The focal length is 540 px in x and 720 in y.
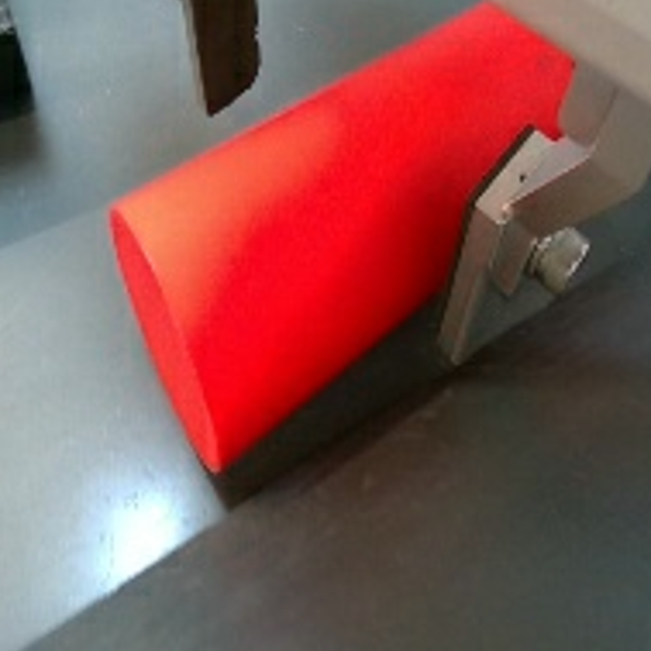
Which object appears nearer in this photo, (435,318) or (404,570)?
(404,570)

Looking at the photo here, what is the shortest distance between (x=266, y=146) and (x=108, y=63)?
110mm

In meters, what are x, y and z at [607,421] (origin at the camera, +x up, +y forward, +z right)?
(-0.014, 0.104, 0.054)

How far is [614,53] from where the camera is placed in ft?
0.21

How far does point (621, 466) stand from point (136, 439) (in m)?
0.11

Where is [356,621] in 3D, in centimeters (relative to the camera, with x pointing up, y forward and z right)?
(-3.4, 8.5, 0.5)

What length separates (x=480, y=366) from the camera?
138mm

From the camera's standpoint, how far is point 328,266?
0.11 m

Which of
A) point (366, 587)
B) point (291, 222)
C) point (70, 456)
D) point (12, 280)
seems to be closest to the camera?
point (366, 587)

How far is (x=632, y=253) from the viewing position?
17.9cm

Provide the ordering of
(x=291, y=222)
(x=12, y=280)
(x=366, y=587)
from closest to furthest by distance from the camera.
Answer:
1. (x=366, y=587)
2. (x=291, y=222)
3. (x=12, y=280)

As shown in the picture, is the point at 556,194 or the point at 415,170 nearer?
the point at 556,194

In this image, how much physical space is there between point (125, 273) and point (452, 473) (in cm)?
8.7

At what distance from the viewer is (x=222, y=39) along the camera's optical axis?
0.16 meters

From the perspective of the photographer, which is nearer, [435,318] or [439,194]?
[439,194]

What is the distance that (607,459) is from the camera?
9.6 centimetres

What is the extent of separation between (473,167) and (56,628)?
123 mm

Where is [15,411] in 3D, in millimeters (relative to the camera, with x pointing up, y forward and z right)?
(-17, 136, -80)

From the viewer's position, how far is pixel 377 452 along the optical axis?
0.12m

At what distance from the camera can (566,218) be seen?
0.10 m

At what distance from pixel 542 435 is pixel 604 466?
0.01m

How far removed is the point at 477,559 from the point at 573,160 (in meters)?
0.06

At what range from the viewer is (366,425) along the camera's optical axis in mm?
134
